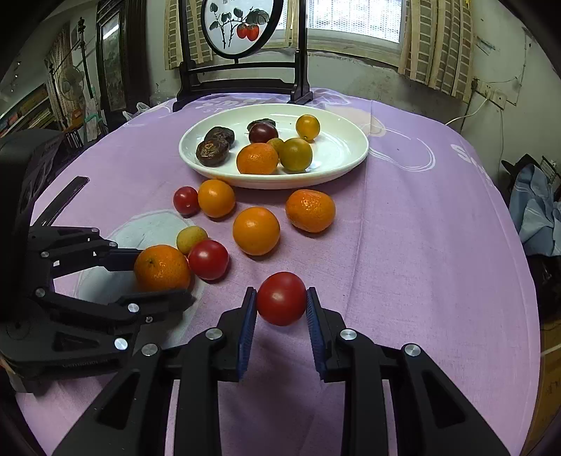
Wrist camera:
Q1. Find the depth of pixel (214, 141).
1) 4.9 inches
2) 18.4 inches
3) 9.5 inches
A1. 3

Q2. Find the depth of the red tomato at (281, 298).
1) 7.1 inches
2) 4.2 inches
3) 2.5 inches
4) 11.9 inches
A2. 2

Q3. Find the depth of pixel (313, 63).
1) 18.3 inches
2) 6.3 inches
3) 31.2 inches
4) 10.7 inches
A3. 3

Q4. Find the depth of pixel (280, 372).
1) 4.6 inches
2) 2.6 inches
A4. 1

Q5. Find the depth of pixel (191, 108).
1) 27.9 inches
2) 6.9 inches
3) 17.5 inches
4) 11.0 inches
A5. 3

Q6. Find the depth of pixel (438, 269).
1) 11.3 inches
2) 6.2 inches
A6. 2

